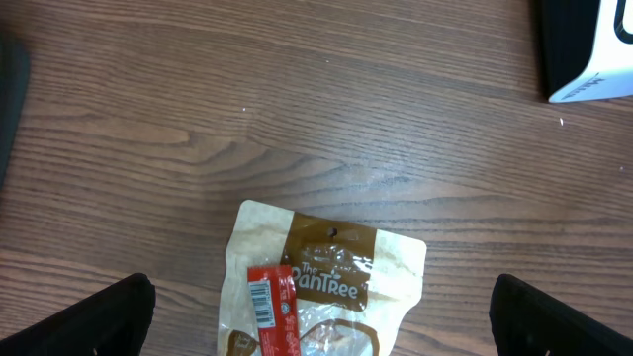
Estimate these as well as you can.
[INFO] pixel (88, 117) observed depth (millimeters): 263
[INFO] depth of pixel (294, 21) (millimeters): 274
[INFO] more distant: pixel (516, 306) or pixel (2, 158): pixel (2, 158)
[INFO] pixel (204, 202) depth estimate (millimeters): 263
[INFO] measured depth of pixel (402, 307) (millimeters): 251
